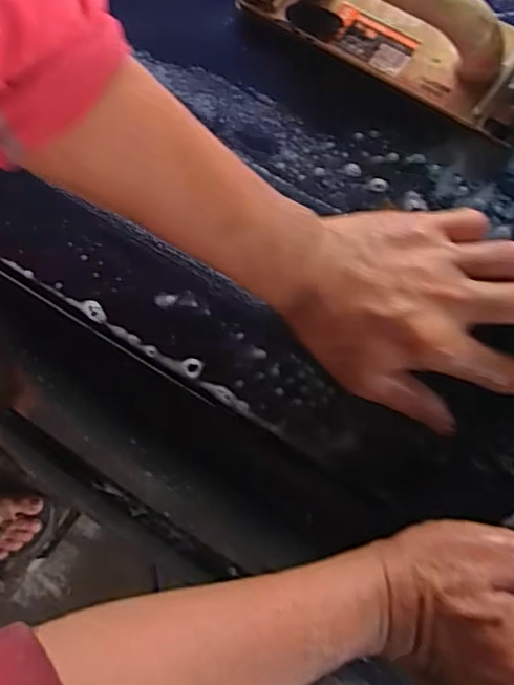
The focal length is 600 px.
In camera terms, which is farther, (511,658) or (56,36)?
(511,658)

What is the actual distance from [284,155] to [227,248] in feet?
0.448

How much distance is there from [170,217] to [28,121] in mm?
88

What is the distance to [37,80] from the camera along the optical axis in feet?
0.797

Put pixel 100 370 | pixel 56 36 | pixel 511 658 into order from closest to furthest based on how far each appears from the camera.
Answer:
pixel 56 36 → pixel 511 658 → pixel 100 370

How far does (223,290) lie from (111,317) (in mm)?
85

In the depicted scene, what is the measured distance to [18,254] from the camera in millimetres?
448

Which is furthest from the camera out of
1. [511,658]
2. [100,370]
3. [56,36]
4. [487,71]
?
[100,370]

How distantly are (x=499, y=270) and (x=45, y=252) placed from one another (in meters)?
0.314

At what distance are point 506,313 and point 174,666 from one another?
0.778 ft

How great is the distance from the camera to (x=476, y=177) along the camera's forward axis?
1.349ft

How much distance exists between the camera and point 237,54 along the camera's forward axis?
42.8cm

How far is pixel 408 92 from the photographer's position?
16.04 inches

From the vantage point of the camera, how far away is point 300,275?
0.337m

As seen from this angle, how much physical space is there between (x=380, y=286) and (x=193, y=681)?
204 mm

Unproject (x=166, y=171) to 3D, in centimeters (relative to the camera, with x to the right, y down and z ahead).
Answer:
(-4.7, -8.9, 29.4)

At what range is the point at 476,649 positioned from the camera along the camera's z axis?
1.116 feet

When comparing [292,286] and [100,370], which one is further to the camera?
[100,370]

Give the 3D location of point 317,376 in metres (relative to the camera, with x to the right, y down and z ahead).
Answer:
(0.038, 0.017, 0.413)

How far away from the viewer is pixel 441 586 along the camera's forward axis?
0.348m

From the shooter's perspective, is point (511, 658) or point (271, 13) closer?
point (511, 658)

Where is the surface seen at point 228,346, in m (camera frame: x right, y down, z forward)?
(-0.021, -0.002, 0.420)

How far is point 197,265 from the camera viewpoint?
1.407 ft
